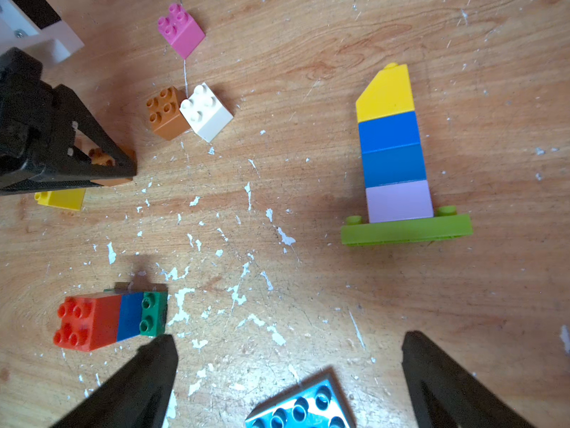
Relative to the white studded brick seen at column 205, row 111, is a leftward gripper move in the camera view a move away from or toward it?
Toward.
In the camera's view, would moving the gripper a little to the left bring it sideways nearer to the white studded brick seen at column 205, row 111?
Yes.
